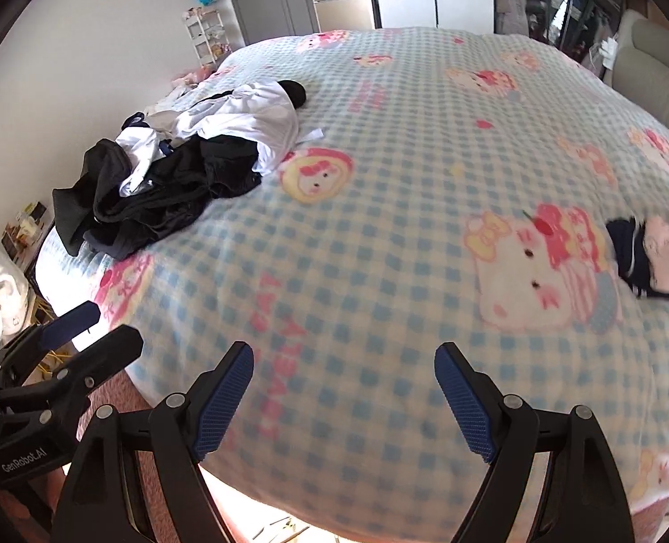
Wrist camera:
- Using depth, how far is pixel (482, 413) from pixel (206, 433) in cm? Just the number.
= 8.2
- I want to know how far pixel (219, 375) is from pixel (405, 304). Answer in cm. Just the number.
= 17.7
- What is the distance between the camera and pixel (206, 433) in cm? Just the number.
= 6.5
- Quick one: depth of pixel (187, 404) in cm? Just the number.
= 6.9
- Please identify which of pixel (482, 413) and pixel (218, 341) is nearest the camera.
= pixel (482, 413)
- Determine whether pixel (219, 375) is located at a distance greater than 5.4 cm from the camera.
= yes
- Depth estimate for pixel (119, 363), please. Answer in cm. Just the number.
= 9.3
